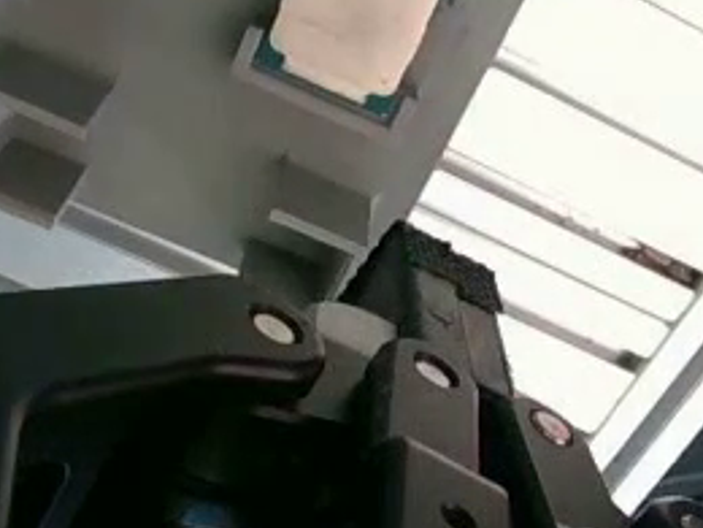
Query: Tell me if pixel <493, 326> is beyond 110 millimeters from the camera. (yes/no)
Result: Yes.
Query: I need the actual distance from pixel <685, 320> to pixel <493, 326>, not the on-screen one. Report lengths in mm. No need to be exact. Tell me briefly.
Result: Pixel <493, 326> lies at a distance from pixel <685, 320> of about 260 millimeters.
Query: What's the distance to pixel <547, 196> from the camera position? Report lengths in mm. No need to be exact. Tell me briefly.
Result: Pixel <547, 196> appears at a camera distance of 376 millimeters.
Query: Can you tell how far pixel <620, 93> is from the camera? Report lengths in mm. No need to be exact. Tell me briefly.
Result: Pixel <620, 93> lies at roughly 357 millimeters from the camera.
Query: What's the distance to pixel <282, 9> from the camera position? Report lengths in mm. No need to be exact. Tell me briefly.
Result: Pixel <282, 9> sits 328 millimeters from the camera.
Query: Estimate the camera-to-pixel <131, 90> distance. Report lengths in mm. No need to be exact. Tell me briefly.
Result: From the viewpoint of this photo, pixel <131, 90> is 357 millimeters away.
